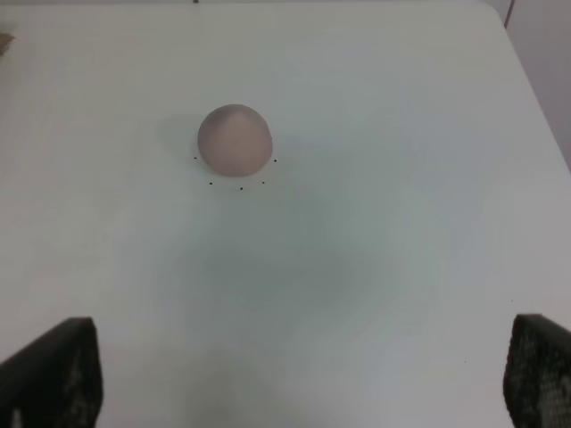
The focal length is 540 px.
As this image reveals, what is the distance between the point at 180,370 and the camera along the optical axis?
384 millimetres

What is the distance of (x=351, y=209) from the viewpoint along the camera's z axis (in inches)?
19.02

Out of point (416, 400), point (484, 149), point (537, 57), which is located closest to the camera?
point (416, 400)

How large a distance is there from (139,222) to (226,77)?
0.705 feet

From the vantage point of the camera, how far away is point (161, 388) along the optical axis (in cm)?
37.6

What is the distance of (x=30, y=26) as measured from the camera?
0.649 meters

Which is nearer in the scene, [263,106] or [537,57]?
[263,106]

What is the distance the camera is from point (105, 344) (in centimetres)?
39.5

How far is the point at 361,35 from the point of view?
2.165ft

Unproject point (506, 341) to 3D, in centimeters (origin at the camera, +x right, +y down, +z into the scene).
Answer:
(16.1, 9.4, 40.5)

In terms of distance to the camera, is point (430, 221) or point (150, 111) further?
point (150, 111)

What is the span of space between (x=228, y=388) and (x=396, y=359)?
121mm

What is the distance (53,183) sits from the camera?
49.3 cm

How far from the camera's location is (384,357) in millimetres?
395

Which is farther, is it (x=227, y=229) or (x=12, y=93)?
(x=12, y=93)

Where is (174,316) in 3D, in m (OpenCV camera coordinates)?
(-0.085, 0.077, 0.411)

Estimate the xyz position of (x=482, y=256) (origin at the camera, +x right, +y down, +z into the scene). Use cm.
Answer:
(16.2, 3.5, 45.4)

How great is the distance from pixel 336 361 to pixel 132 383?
14.3cm

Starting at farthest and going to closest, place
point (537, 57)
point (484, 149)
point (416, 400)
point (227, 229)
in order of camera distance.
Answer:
point (537, 57)
point (484, 149)
point (227, 229)
point (416, 400)

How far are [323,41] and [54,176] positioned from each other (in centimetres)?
34.1

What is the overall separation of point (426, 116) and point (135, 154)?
297mm

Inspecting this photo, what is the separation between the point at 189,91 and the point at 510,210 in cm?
34.3

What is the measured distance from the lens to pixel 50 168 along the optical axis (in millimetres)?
504
